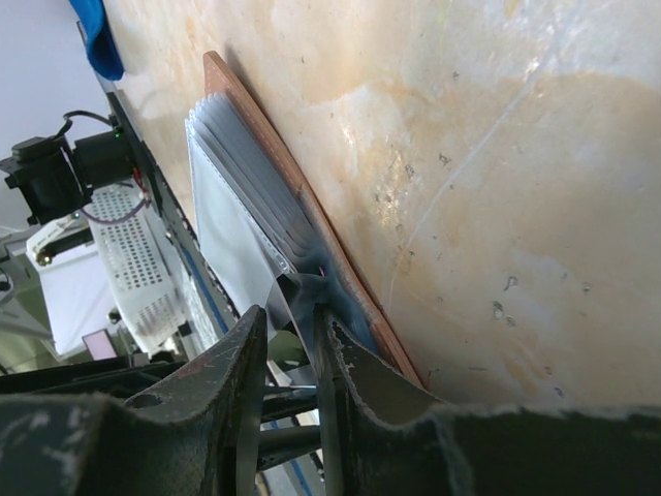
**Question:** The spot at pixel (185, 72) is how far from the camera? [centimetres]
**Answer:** roughly 20.2 centimetres

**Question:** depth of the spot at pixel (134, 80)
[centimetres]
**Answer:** roughly 35.7 centimetres

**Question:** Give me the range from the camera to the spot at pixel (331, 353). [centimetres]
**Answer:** roughly 10.8 centimetres

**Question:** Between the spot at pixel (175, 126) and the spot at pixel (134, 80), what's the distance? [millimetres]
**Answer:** roughly 115 millimetres

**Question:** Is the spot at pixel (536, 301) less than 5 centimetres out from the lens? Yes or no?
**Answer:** no

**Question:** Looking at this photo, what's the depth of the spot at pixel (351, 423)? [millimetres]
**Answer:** roughly 74 millimetres

